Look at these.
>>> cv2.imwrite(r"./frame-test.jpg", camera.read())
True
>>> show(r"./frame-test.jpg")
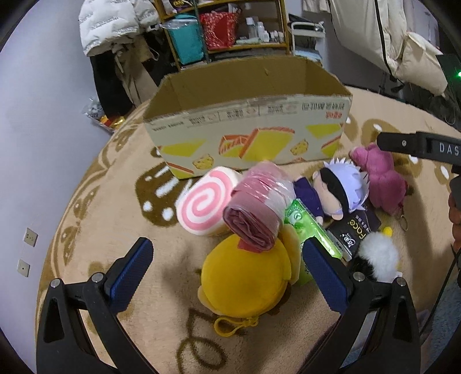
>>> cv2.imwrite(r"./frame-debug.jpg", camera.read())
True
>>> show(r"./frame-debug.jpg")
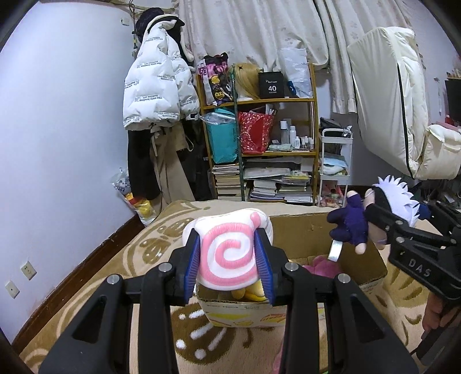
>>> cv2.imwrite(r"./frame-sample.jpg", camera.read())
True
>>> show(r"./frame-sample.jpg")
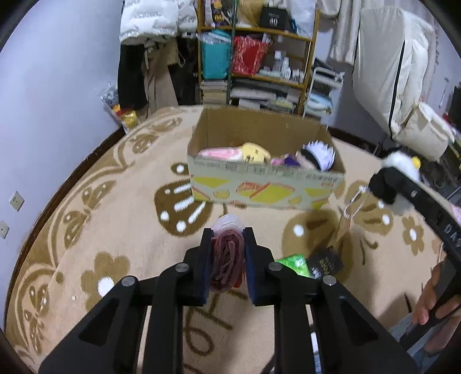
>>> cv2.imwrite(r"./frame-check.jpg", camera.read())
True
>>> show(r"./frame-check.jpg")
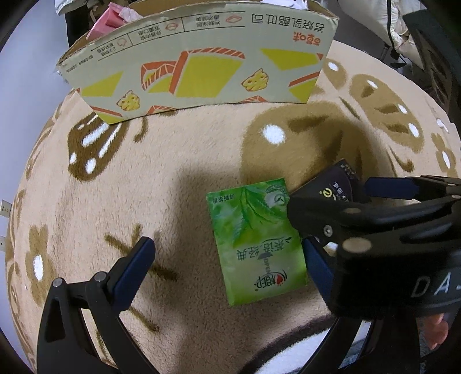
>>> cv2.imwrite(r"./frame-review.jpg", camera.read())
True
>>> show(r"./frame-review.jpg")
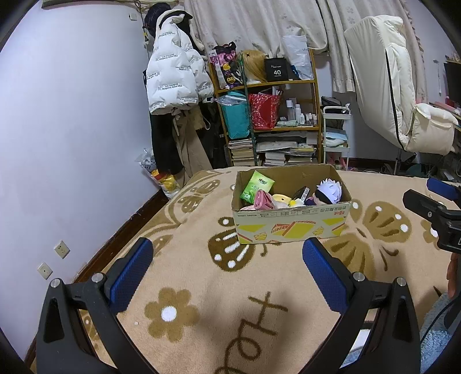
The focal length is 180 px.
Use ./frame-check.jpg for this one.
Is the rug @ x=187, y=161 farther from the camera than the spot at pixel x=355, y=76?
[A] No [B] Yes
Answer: [A] No
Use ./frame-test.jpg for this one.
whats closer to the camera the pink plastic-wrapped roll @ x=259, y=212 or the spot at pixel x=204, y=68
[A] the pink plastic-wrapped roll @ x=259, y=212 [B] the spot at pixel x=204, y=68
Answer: [A] the pink plastic-wrapped roll @ x=259, y=212
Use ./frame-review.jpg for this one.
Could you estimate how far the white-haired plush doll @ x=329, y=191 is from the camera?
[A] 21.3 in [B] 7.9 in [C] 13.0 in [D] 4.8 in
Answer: [C] 13.0 in
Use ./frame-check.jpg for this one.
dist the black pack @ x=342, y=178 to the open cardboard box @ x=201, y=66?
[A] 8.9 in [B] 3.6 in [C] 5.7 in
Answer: [C] 5.7 in
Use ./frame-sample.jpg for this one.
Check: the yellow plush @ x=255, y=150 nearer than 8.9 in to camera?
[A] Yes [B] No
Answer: [B] No
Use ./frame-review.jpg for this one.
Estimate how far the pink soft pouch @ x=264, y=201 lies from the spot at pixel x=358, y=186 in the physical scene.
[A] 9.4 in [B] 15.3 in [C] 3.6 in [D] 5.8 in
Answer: [B] 15.3 in
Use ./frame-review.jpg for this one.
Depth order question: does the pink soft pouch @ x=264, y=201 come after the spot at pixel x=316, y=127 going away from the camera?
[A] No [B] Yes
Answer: [A] No
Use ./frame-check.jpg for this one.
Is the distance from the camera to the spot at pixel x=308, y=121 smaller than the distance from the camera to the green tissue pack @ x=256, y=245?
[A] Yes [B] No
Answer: [B] No
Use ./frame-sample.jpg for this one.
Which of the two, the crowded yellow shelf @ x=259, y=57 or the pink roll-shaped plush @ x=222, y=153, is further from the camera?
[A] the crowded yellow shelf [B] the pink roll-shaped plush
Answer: [A] the crowded yellow shelf
